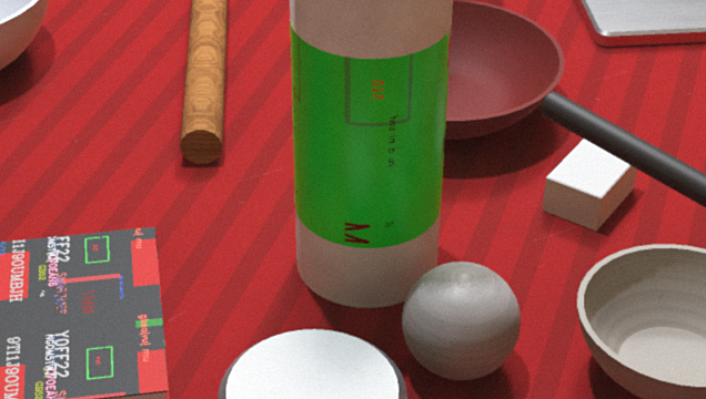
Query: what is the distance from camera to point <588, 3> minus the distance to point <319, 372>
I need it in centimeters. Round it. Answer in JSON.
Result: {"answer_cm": 32}
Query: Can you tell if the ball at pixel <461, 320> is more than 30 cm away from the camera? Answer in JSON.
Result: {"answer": true}
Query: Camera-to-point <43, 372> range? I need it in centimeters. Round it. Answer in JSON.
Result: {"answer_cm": 62}
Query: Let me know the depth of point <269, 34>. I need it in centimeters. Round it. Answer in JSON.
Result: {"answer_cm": 91}
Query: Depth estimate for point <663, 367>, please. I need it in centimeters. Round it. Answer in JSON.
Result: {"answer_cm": 64}
